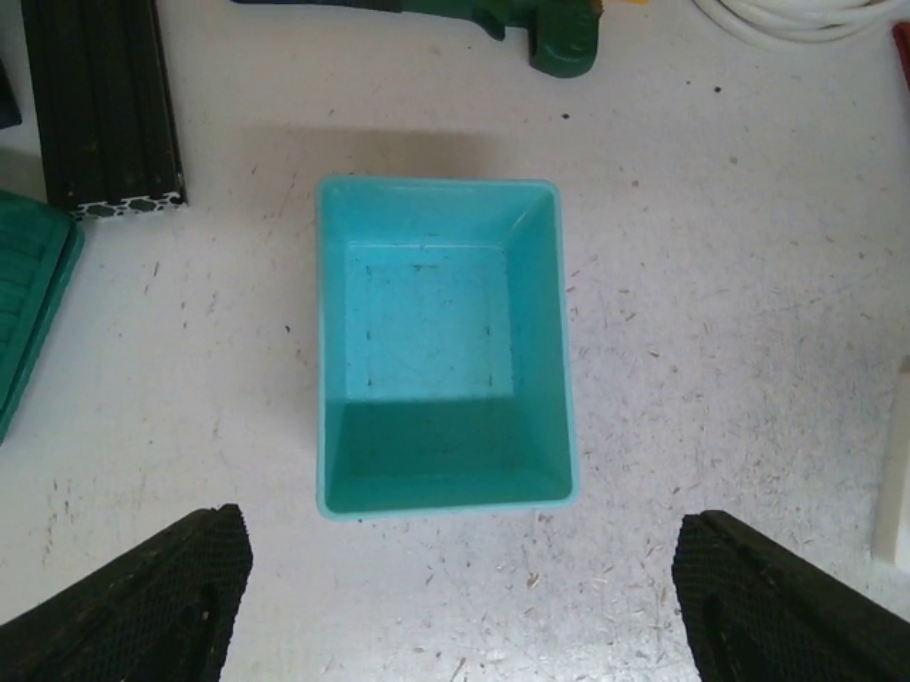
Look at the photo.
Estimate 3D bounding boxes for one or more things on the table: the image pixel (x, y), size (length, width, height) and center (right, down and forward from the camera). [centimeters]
teal plastic bin: [445, 378]; [14.6, 10.8, 6.8]; [-0.9, 0.3, 27.3] cm

